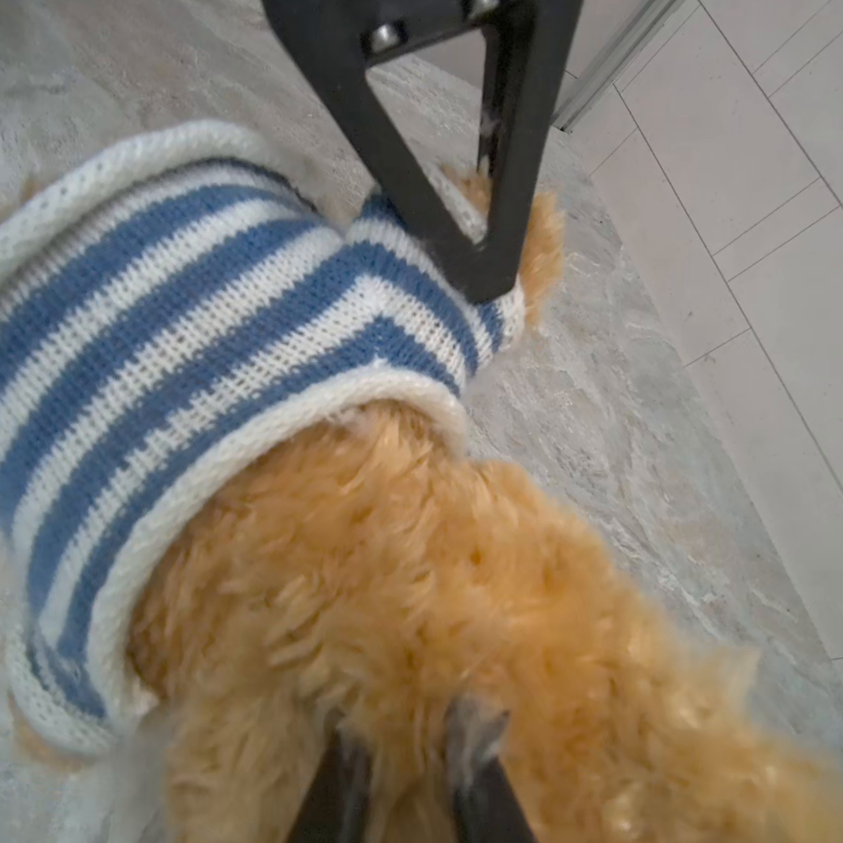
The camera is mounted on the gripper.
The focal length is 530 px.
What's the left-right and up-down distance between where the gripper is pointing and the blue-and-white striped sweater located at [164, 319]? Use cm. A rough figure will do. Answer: Left: 4 centimetres, then up: 6 centimetres.
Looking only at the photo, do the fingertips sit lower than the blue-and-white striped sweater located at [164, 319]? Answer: Yes.
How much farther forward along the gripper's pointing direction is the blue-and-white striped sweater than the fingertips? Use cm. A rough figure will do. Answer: 4 centimetres.
